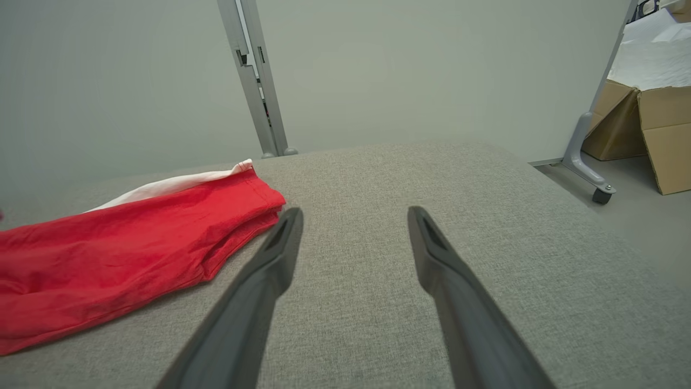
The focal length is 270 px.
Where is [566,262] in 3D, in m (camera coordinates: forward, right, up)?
(0.213, 0.181, -0.058)

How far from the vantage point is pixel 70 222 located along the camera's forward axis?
0.240 meters

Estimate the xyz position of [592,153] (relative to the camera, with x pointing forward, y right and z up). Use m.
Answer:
(0.962, 0.920, 0.142)

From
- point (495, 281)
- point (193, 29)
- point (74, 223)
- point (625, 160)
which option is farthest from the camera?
point (625, 160)

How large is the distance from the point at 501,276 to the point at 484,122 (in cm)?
57.8

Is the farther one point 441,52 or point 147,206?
point 441,52

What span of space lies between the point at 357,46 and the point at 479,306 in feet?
1.938

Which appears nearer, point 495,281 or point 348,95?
point 495,281

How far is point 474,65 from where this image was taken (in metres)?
0.582

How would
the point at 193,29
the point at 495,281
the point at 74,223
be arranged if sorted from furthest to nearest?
the point at 193,29, the point at 74,223, the point at 495,281

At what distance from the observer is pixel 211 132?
1.995 feet

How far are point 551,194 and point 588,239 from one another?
0.068m

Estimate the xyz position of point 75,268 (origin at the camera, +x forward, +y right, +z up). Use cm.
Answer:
(21.5, -22.9, -6.5)

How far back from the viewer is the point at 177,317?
0.188 metres

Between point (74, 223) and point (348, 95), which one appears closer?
point (74, 223)

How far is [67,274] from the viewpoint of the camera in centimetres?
21.1

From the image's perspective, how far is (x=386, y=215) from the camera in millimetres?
265

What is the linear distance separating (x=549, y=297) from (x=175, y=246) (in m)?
0.303

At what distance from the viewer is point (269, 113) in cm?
61.5

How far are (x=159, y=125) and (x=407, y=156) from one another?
1.806 feet

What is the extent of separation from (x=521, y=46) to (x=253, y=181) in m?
0.629

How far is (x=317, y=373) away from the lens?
159mm

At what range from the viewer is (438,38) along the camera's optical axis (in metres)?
0.548
